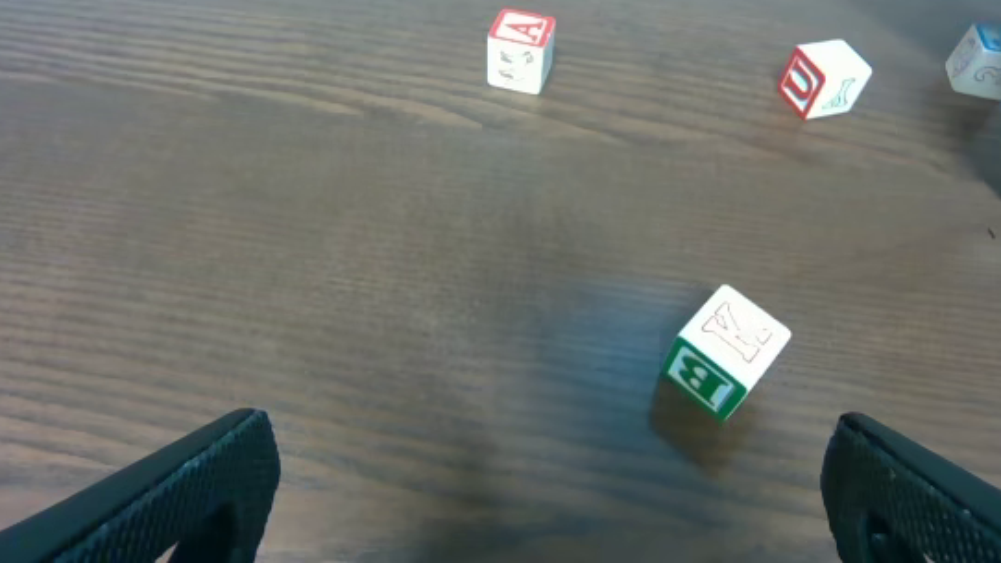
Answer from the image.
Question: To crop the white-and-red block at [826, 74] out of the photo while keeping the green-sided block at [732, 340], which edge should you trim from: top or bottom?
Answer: Top

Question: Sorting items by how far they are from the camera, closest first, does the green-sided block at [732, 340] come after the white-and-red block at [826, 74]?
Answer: No

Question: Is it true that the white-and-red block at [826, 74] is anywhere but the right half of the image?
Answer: No

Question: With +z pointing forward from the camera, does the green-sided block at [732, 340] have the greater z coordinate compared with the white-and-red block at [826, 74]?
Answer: No

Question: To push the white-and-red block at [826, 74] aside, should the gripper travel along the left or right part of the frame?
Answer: Right

